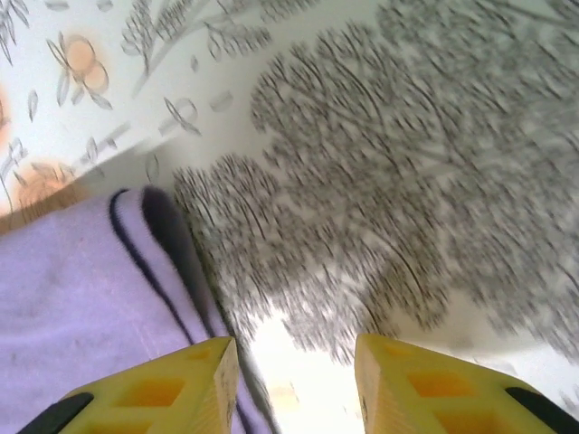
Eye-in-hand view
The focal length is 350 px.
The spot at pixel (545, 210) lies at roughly 0.08 meters from the camera.
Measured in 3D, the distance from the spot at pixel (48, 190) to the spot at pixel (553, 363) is 0.16 meters.
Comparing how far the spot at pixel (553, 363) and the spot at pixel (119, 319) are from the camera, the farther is the spot at pixel (119, 319).
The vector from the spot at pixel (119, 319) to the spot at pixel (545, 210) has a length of 0.12 meters.
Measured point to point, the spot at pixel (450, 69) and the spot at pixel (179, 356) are 0.09 meters apart.
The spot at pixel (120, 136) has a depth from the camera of 0.10 meters.
